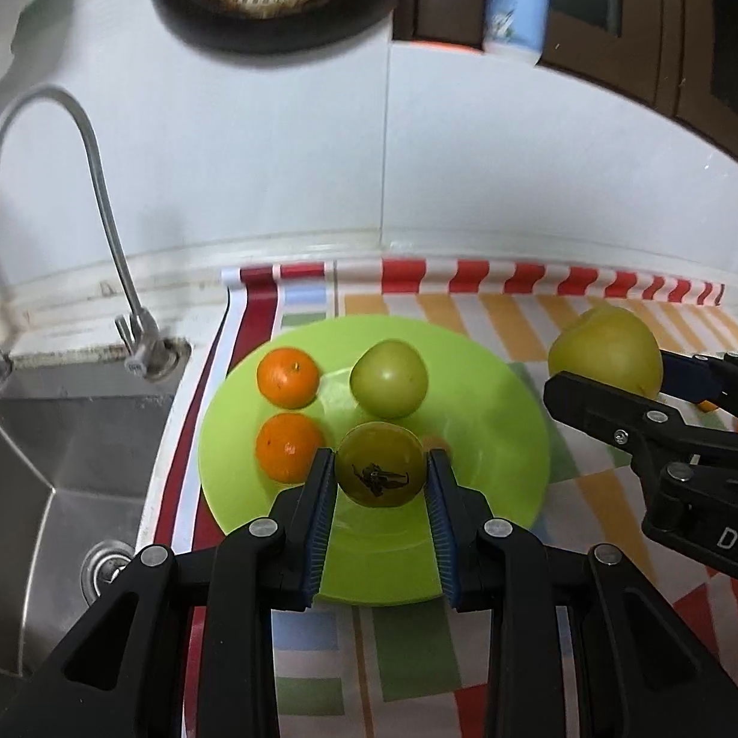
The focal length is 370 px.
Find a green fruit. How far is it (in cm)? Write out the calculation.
Position in the image: (389, 379)
Opposite edges: (362, 409), (418, 353)
Span in pixels = √((418 − 362)² + (409 − 353)²) = 79 px
Actual span ≈ 5.0 cm
Distance = focal length × actual span ÷ span in pixels = 370 × 5.0 ÷ 79 = 23.4 cm
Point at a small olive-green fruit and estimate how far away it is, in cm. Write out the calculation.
Position in the image: (380, 465)
Opposite edges: (335, 464), (426, 464)
Span in pixels = 426 − 335 = 91 px
Actual span ≈ 2.8 cm
Distance = focal length × actual span ÷ span in pixels = 370 × 2.8 ÷ 91 = 11.4 cm
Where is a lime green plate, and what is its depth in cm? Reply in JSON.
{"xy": [481, 438], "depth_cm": 23.1}
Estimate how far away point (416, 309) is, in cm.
35.0
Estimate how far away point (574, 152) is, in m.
0.296
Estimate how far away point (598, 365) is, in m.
0.114
